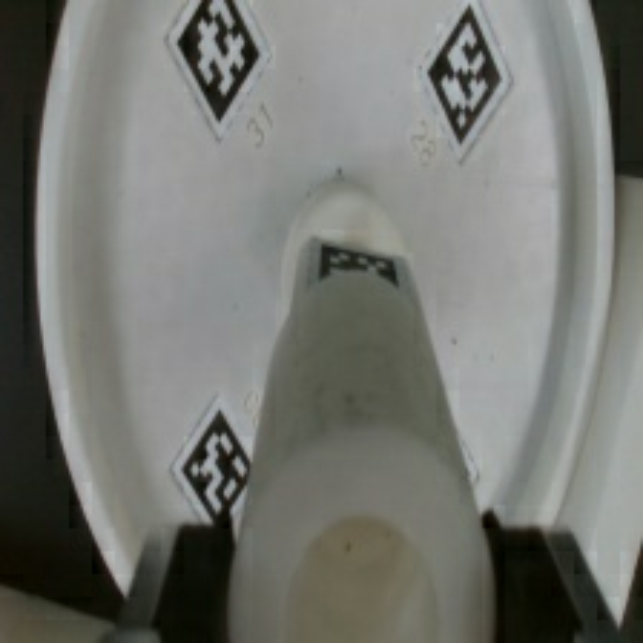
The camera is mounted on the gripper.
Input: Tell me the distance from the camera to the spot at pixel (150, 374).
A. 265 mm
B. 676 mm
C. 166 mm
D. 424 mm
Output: C.
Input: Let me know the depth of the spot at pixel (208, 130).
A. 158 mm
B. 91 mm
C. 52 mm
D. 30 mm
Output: A.
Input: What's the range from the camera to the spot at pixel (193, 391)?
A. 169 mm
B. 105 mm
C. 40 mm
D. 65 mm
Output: A.
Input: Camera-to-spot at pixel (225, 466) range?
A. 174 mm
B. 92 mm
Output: A.
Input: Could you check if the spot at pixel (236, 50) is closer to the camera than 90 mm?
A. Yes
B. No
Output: B.
